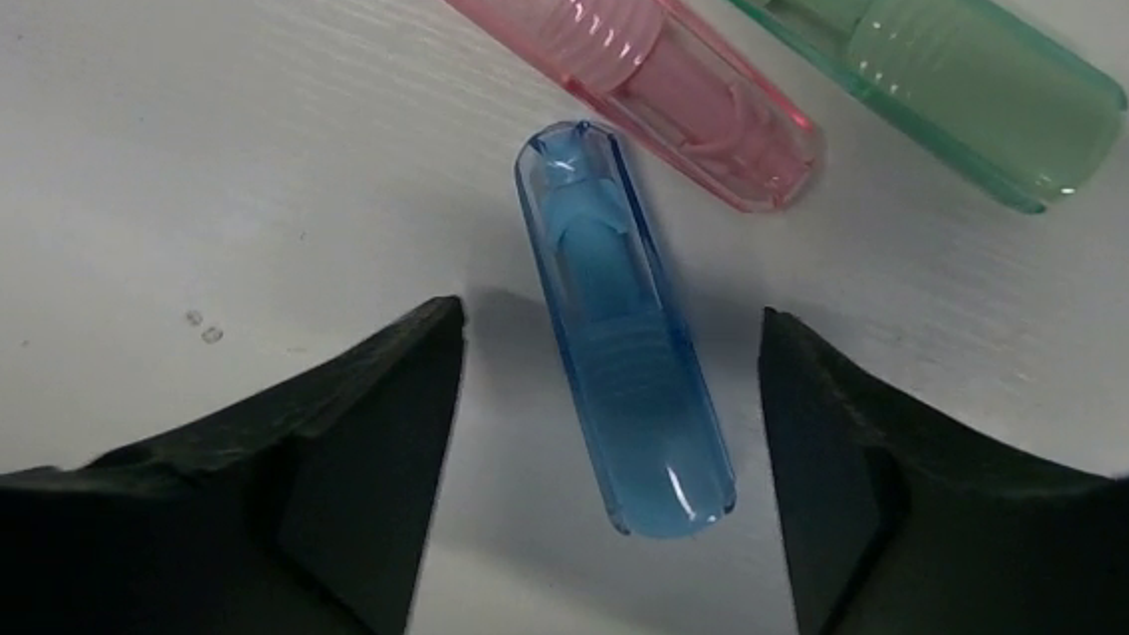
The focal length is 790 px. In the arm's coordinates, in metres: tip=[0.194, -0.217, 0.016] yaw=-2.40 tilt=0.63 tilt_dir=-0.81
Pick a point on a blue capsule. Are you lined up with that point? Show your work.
Blue capsule: at (622, 349)
Where the gripper would land if it went straight down: (605, 323)
Error right in the image ~ 0.003 m
Error up in the image ~ -0.003 m
Image right, in the arm's axes = (cos(yaw), sin(yaw)) = (cos(-2.40), sin(-2.40)) = (-0.737, -0.675)
Image up, in the arm's axes = (-sin(yaw), cos(yaw)) = (0.675, -0.737)
Move = error right * image right + error up * image up = 0.003 * (-0.737, -0.675) + (-0.003) * (0.675, -0.737) = (-0.004, 0.000) m
New position = tip + move = (0.194, -0.217) + (-0.004, 0.000) = (0.190, -0.217) m
Distance to move = sqrt((-0.004)**2 + 0.000**2) = 0.004 m
Lined up (within 0.02 m)? 0.004 < 0.02, so yes
